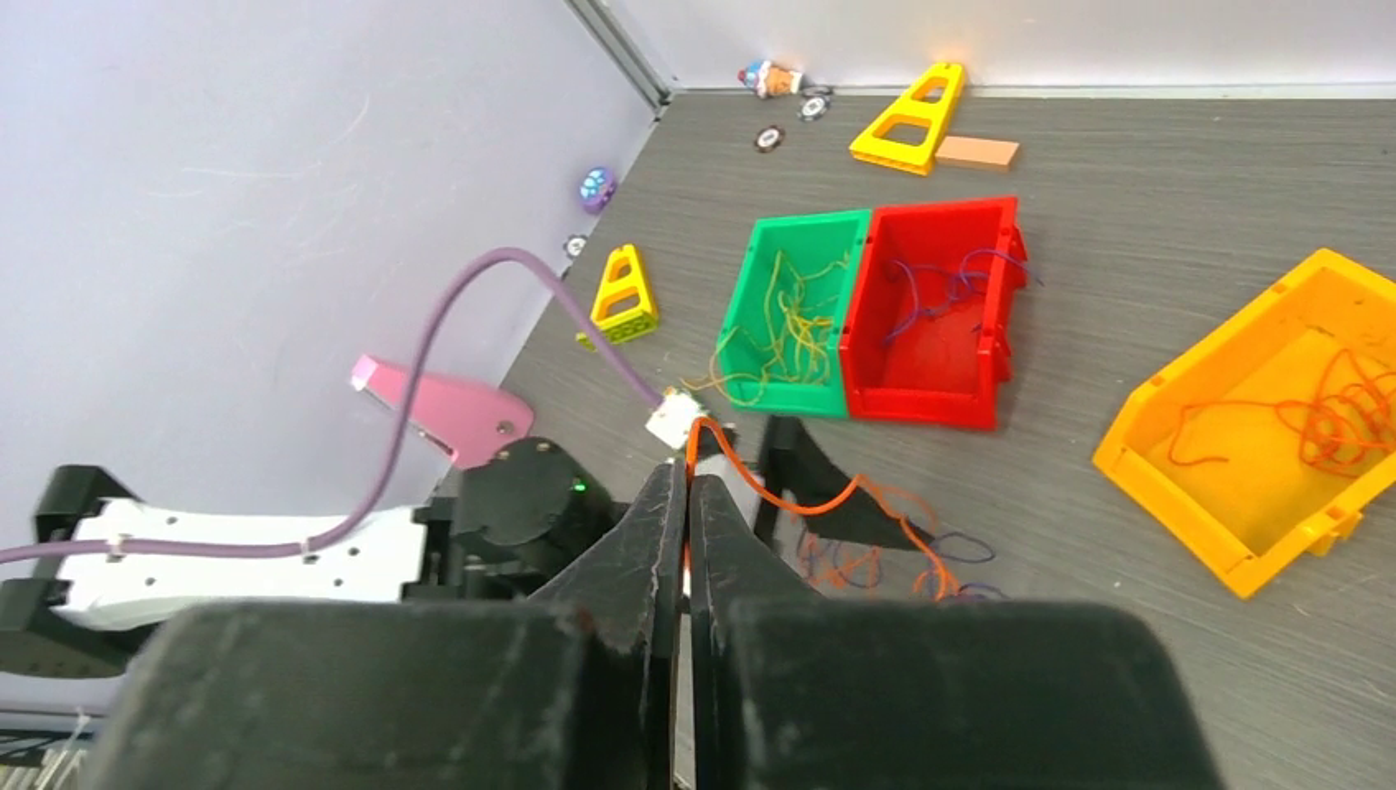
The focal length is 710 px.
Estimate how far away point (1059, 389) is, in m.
0.56
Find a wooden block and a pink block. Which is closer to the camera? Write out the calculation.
Wooden block: pixel (967, 152), depth ≈ 68.4 cm
Pink block: pixel (473, 418), depth ≈ 81.5 cm
Comparison: 68.4 < 81.5
Closer to the camera: wooden block
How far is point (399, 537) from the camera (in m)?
0.40
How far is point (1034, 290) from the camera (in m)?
0.60
